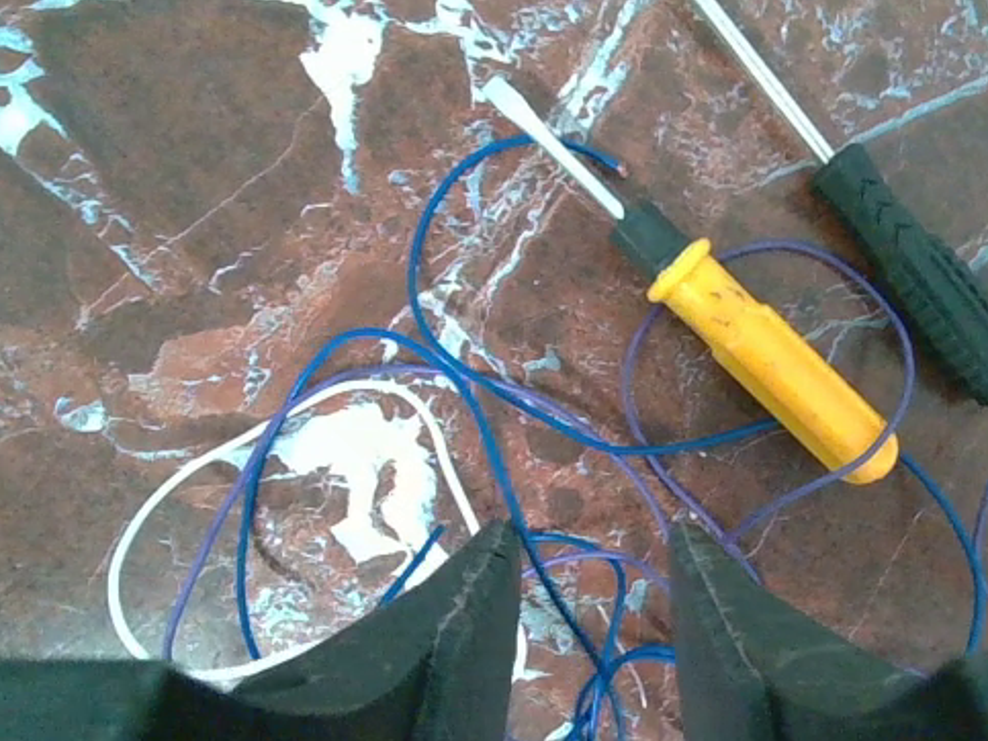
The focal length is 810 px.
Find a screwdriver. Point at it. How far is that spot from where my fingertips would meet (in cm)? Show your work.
Where the fingertips would meet: pixel (568, 533), depth ≈ 14.9 cm
Screwdriver: pixel (749, 338), depth ≈ 18.7 cm
Ahead = object depth - fingertip depth = 18.7 - 14.9 = 3.8 cm
Right of the fingertips ≈ 4.1 cm
Down from the fingertips ≈ -4.1 cm
Total distance = √(ahead² + right² + down²) = √(3.8² + 4.1² + (-4.1)²) = 6.9 cm
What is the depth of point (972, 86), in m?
0.204
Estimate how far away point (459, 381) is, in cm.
19.8
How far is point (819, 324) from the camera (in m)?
0.205
